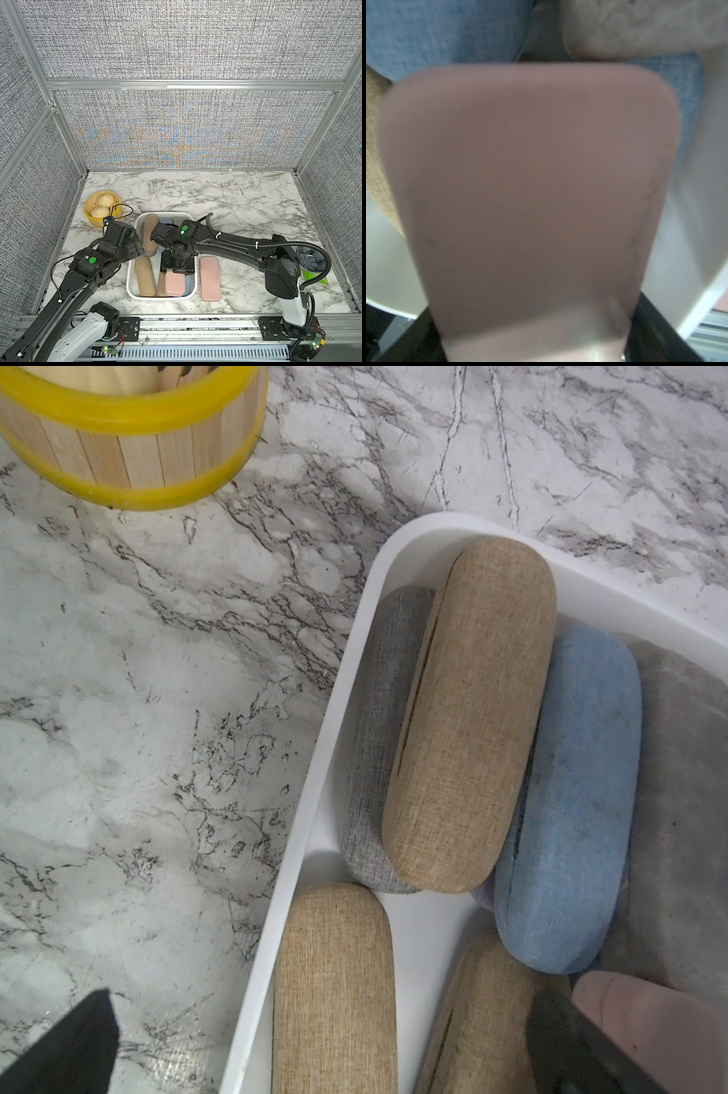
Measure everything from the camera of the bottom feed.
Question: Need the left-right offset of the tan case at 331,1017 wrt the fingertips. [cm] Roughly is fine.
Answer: 1 cm right.

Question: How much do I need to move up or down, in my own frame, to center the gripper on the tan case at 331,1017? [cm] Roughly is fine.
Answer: That's 10 cm down, gripper frame.

